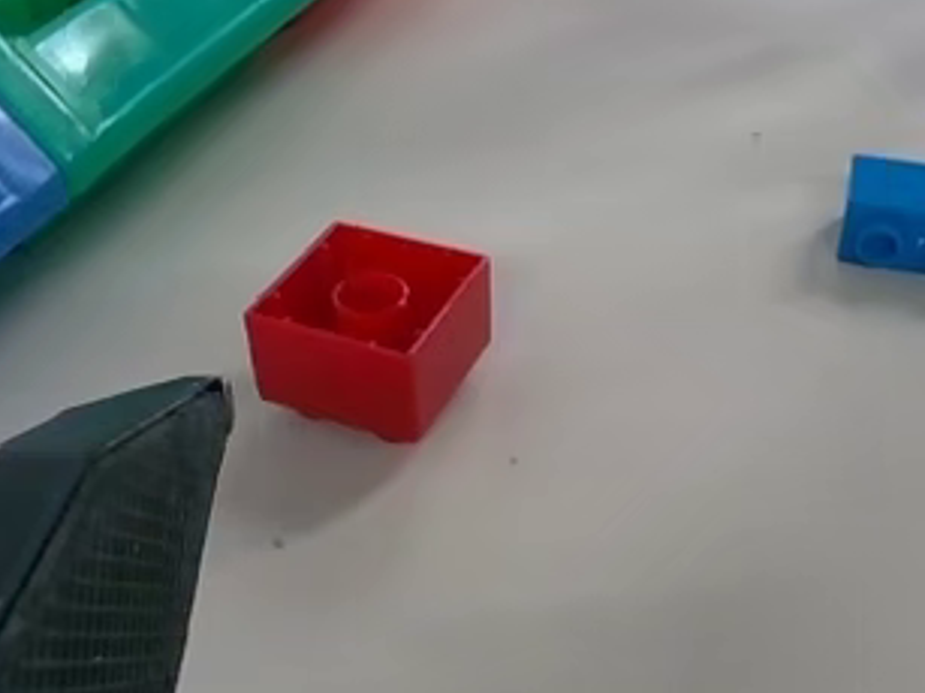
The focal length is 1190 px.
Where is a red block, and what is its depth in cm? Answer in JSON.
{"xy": [363, 338], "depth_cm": 19.6}
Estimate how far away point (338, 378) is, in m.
0.19
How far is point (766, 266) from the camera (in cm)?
24.0
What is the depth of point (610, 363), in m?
0.22
